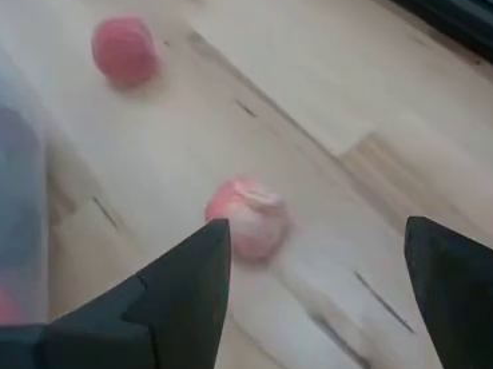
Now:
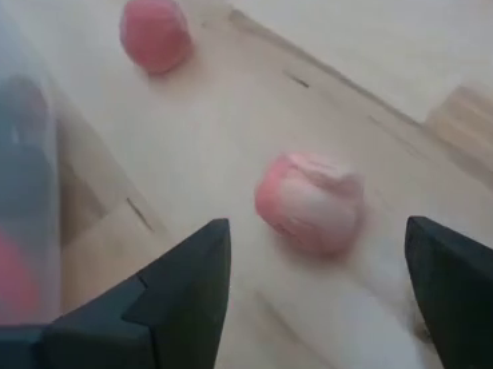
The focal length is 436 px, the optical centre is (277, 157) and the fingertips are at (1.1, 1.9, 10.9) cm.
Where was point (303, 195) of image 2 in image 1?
[242, 215]
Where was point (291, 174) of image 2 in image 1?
[234, 199]
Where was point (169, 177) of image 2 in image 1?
[132, 184]
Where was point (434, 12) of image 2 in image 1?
[360, 63]
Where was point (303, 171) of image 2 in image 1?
[243, 198]
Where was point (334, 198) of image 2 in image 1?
[265, 218]
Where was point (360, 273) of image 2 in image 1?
[281, 274]
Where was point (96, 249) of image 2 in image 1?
[69, 238]
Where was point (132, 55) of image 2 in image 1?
[103, 69]
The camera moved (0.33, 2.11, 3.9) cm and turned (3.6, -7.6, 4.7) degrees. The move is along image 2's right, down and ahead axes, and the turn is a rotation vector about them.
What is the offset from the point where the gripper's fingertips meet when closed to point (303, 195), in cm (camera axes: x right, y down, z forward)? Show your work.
In image 1: (242, 215)
Lens distortion: small
With the camera's turn undone = (242, 215) rotated by (-3.6, 7.6, -4.7) degrees = (306, 243)
Shift in y = 243 − 195 = 48 px
Pixels from centre = 243 − 157 = 86 px
Depth = (focal length × move down − pixels from centre × move ahead) ÷ shift = (436 × 2.11 − 86 × 3.9) ÷ 48 = (919.96 − 335.4) ÷ 48 = 584.56 ÷ 48 = 12.2 cm
Right of the camera = (x − centre x) × depth ÷ focal length = (303 − 277) × 12.2 ÷ 436 = 0.7 cm
Down from the camera = (y − centre y) × depth ÷ focal length = (195 − 157) × 12.2 ÷ 436 = 1.1 cm
From the fingertips = (right, down, depth) − fingertips = (0.7, 1.1, 12.2) − (1.1, 1.9, 10.9) = (-0.4, -0.8, 1.3) cm
Between the fingers? maybe
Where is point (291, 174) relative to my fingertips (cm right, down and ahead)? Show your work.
In image 1: (234, 199)
Lens distortion: small
With the camera's turn undone = (234, 199) rotated by (-3.6, 7.6, -4.7) degrees = (297, 228)
Shift in y = 228 − 174 = 54 px
Pixels from centre = 228 − 157 = 71 px
Depth = (focal length × move down − pixels from centre × move ahead) ÷ shift = (436 × 2.11 − 71 × 3.9) ÷ 54 = (919.96 − 276.9) ÷ 54 = 643.06 ÷ 54 = 11.9 cm
Right of the camera = (x − centre x) × depth ÷ focal length = (291 − 277) × 11.9 ÷ 436 = 0.4 cm
Down from the camera = (y − centre y) × depth ÷ focal length = (174 − 157) × 11.9 ÷ 436 = 0.5 cm
From the fingertips = (right, down, depth) − fingertips = (0.4, 0.5, 11.9) − (1.1, 1.9, 10.9) = (-0.7, -1.4, 1.0) cm
Between the fingers? maybe
